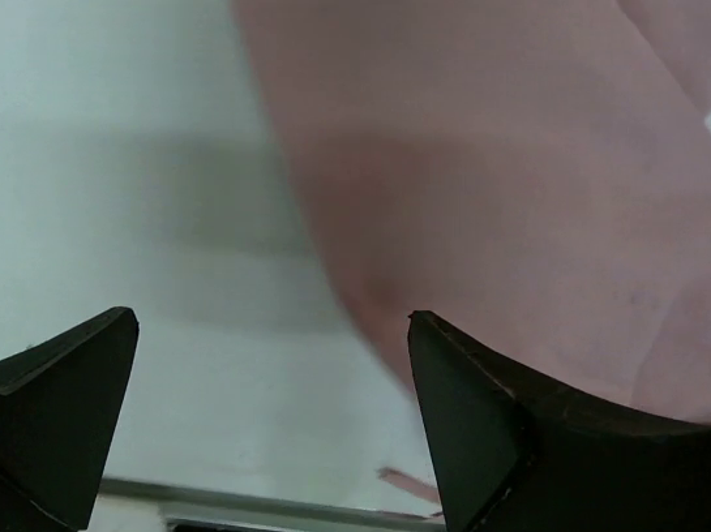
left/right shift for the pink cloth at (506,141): right by 8 centimetres
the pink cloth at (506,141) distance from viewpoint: 18 centimetres
